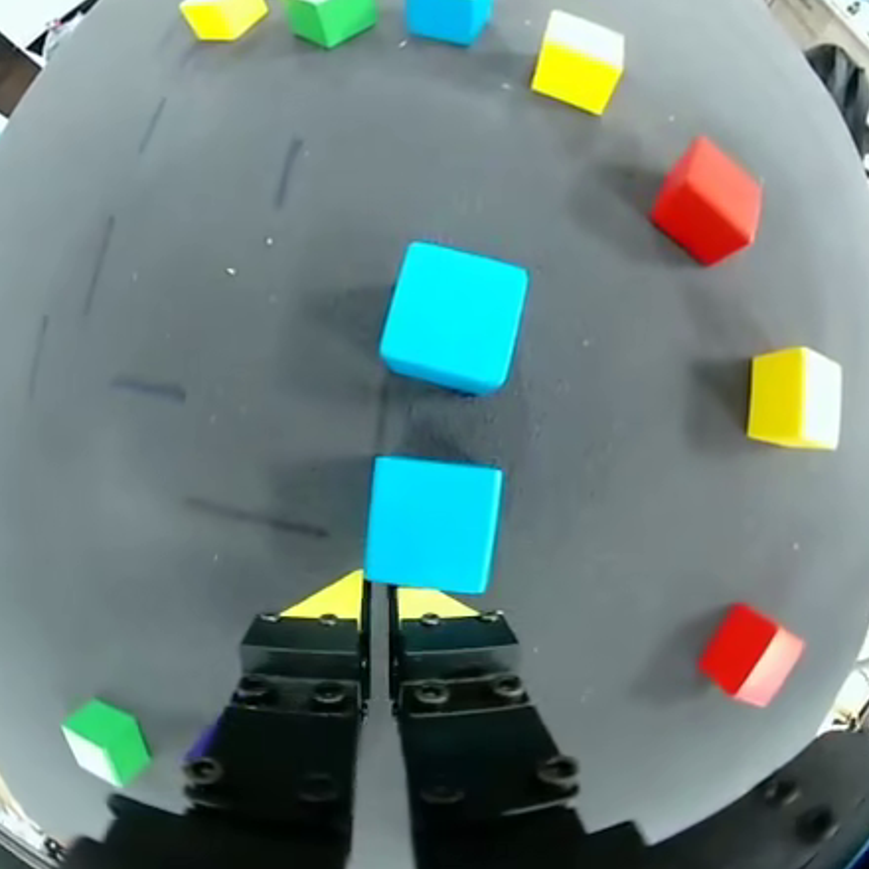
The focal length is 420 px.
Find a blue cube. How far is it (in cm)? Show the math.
Location: (431, 508)
Edge pixels: (370, 518), (496, 532)
Span in pixels = sqrt((496 - 370)**2 + (532 - 518)**2) = 127 px
Actual span ~ 2.9 cm
Distance = focal length * actual span / span in pixels = 420 * 2.9 / 127 = 9.6 cm
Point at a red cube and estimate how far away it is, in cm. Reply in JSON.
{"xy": [708, 206], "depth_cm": 8.7}
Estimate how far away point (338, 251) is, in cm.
12.8
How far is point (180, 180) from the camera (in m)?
0.14
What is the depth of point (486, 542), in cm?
9.1
